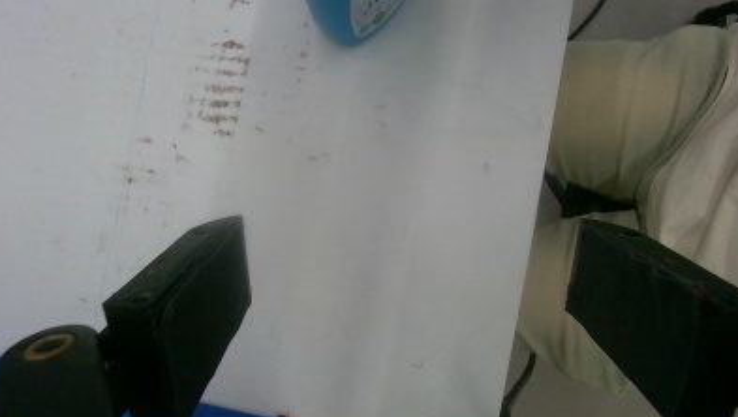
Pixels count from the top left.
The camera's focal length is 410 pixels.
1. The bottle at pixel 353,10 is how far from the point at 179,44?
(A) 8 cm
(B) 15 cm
(B)
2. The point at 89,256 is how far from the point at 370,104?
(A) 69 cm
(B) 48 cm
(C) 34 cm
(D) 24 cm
(D)
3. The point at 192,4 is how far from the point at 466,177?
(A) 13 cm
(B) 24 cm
(B)
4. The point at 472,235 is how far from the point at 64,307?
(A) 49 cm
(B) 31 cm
(B)
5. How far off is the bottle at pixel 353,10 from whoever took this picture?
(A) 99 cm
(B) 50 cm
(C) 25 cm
(C)
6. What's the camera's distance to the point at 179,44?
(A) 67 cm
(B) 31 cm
(B)
